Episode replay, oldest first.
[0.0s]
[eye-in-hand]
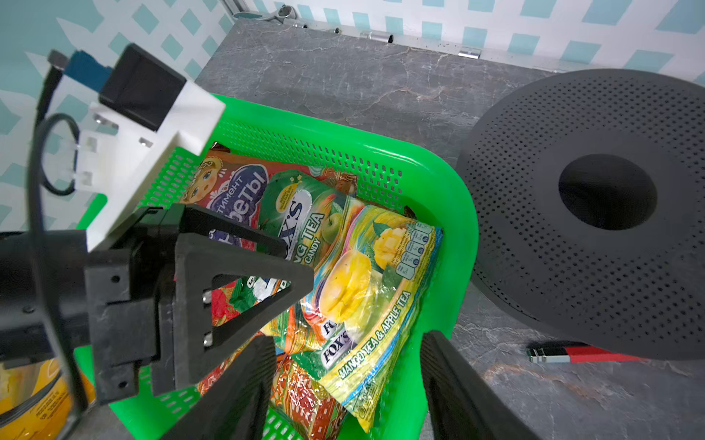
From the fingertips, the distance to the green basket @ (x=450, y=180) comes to 14 cm.
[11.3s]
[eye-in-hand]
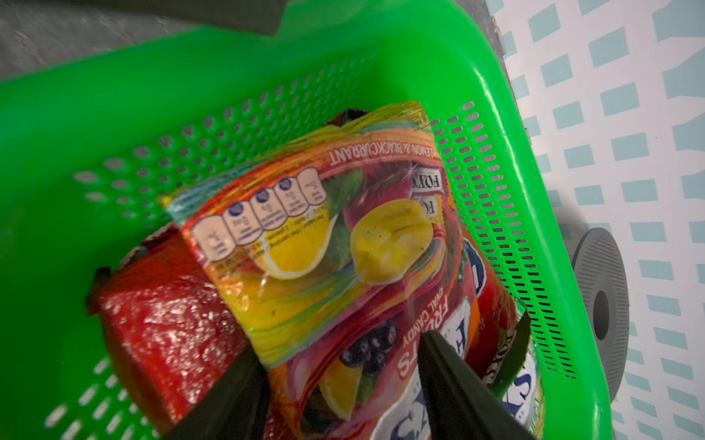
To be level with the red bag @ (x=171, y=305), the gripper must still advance 1 cm.
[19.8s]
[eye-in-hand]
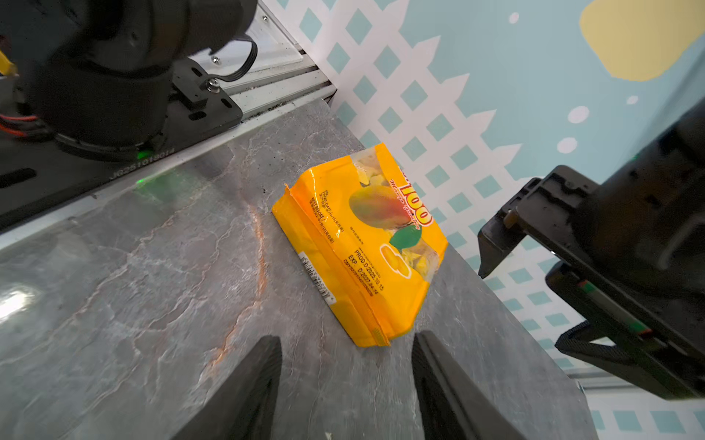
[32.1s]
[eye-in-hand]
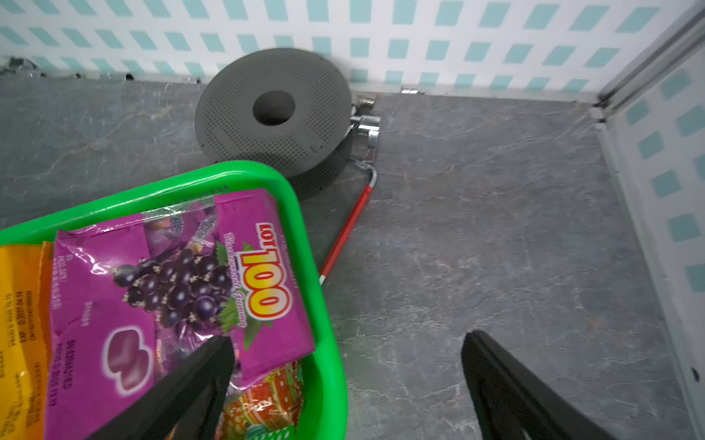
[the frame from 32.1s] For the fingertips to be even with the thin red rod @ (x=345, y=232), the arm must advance 21 cm.
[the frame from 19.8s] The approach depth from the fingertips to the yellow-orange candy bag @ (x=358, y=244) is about 10 cm.
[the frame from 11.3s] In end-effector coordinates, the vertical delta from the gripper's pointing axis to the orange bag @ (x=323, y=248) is 4 cm up.
